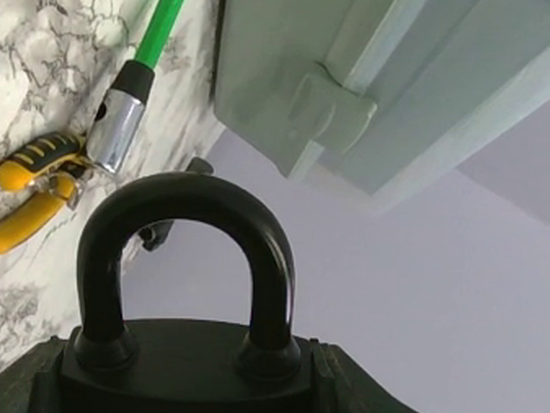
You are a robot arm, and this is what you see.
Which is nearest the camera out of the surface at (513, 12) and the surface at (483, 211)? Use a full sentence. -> In the depth comparison of the surface at (513, 12) and the surface at (483, 211), the closer one is the surface at (513, 12).
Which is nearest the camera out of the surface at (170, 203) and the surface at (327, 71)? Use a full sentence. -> In the depth comparison of the surface at (170, 203) and the surface at (327, 71), the closer one is the surface at (170, 203).
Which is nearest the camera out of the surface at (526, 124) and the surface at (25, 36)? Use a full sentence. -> In the depth comparison of the surface at (526, 124) and the surface at (25, 36), the closer one is the surface at (25, 36).
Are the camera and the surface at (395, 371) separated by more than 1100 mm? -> No.
